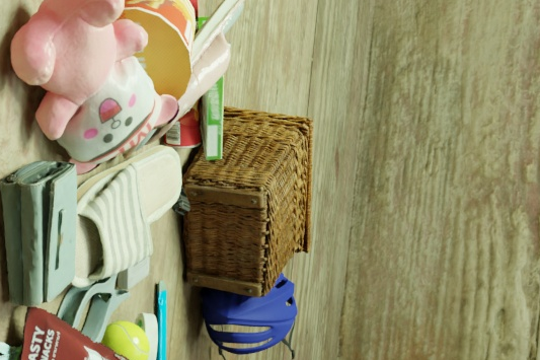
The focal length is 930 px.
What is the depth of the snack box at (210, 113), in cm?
128.5
